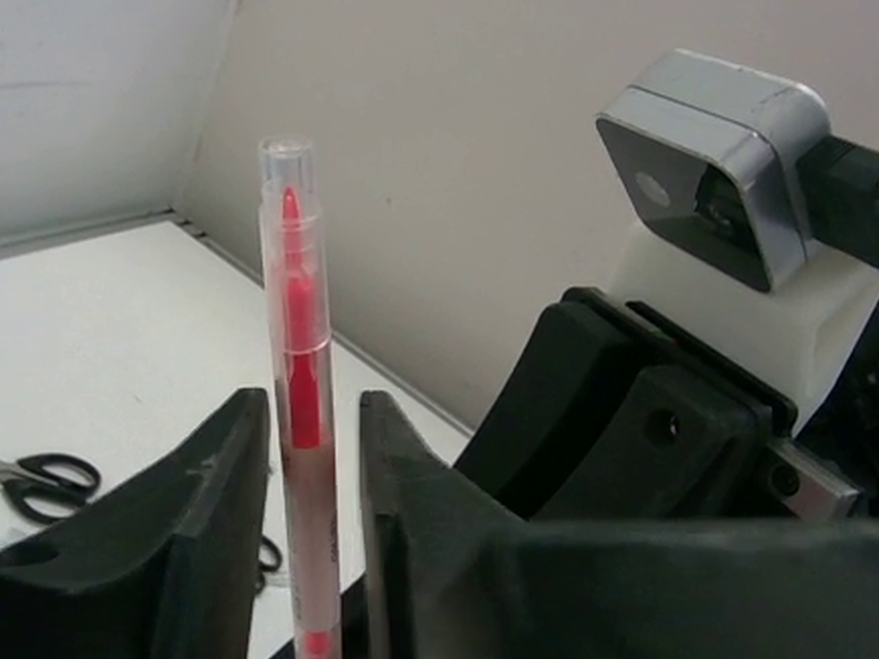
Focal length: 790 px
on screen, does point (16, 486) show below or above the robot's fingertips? Below
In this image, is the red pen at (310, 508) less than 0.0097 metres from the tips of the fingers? No
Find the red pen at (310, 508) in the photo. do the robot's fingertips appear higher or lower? Higher
